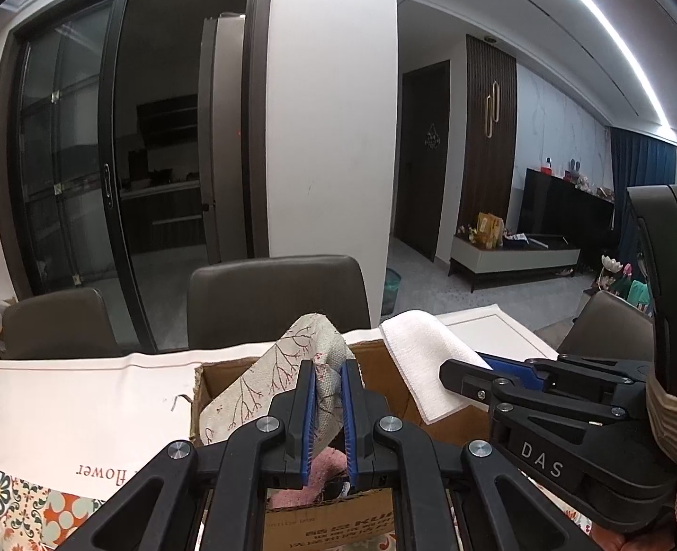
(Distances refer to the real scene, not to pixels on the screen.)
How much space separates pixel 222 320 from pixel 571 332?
2.674 feet

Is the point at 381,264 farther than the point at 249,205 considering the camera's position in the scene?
Yes

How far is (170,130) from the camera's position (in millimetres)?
2617

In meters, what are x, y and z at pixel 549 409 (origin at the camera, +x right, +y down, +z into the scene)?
(0.082, 0.049, 0.081)

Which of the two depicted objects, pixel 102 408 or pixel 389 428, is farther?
pixel 102 408

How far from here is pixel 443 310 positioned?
2.08 meters

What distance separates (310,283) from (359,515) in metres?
0.48

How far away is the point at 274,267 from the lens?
58.2 cm

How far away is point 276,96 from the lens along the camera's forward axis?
1038 mm

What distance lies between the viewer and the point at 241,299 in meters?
0.56

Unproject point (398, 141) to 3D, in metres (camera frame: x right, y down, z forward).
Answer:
(0.768, -1.698, 3.364)

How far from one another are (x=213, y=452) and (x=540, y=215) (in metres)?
3.46

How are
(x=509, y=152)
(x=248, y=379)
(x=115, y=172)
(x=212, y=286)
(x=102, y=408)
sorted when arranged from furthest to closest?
(x=509, y=152)
(x=115, y=172)
(x=212, y=286)
(x=102, y=408)
(x=248, y=379)

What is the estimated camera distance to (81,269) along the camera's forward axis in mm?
1123

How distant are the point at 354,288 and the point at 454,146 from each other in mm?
2396

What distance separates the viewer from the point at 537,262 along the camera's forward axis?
247.6 centimetres

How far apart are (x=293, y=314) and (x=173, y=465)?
0.54 m

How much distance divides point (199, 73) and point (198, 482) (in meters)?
1.61

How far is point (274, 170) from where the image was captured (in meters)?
1.17

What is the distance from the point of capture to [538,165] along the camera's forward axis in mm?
2489

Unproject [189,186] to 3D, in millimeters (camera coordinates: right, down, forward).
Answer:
(-1596, -989, 2750)

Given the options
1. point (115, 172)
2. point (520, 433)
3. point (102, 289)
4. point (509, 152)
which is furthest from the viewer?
point (509, 152)

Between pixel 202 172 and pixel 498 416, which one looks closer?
pixel 498 416
